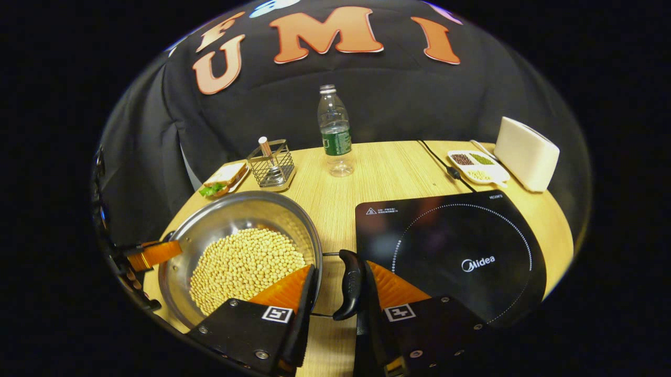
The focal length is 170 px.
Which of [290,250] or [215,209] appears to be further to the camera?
[215,209]

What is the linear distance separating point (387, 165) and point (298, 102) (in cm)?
39.9

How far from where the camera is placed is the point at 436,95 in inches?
16.67

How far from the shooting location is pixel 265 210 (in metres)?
0.239

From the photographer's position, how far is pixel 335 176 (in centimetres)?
39.8

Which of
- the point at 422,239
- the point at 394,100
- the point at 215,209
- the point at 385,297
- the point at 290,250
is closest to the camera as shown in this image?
the point at 385,297

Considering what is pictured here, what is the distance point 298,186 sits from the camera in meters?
0.392

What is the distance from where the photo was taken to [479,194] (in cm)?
20.4

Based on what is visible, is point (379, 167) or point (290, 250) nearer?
point (290, 250)

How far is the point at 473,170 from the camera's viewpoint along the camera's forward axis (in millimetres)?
296

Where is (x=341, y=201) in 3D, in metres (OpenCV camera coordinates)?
(0.009, 0.020, 0.327)

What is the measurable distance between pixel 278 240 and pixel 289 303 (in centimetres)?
16.1

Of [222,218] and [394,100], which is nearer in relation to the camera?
[222,218]

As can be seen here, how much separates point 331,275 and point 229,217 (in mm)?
202

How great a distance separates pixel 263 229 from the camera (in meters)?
0.249

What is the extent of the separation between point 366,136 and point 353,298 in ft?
1.918

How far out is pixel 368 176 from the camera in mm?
378

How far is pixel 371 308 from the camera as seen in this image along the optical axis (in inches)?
2.78

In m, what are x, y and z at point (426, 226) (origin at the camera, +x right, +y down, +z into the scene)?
(0.113, 0.049, 0.185)

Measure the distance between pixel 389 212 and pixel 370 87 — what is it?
0.486 meters

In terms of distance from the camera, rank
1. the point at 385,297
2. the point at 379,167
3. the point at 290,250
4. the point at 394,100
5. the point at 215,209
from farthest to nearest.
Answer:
the point at 394,100 > the point at 379,167 > the point at 215,209 > the point at 290,250 > the point at 385,297

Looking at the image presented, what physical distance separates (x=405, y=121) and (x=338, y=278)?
1.909 ft

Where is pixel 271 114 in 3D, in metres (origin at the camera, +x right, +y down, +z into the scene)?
(-0.245, -0.334, 0.539)
